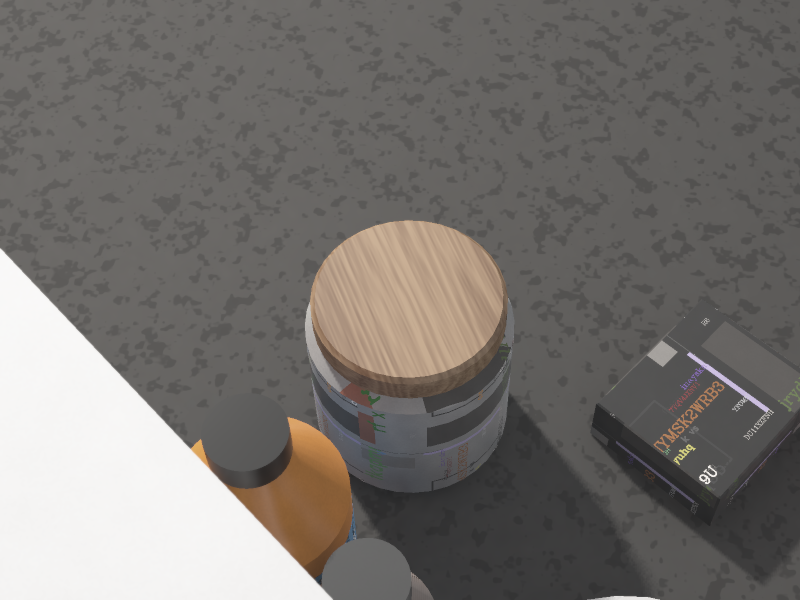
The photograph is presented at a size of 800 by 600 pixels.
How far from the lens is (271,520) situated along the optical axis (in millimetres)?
462

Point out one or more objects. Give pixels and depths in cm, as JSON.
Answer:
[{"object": "jar", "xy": [410, 354], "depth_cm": 53.5}]

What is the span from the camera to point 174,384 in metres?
0.643

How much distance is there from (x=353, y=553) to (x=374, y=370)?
0.327 ft

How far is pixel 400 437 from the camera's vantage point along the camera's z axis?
55.9cm

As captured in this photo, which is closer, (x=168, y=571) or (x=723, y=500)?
(x=168, y=571)

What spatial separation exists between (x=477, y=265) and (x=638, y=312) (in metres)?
0.135

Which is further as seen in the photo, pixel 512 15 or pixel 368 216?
pixel 512 15

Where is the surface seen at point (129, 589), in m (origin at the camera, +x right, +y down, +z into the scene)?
(-0.050, 0.053, 0.244)

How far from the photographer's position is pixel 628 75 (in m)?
0.751

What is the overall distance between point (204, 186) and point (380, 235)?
0.176 meters

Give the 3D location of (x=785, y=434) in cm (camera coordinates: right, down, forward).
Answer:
(17.5, 6.1, 60.3)

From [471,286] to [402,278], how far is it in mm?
29

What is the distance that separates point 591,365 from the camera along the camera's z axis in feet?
2.114

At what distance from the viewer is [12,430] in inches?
10.35

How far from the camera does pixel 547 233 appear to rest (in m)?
0.690

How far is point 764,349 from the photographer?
614mm

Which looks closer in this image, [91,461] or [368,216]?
[91,461]
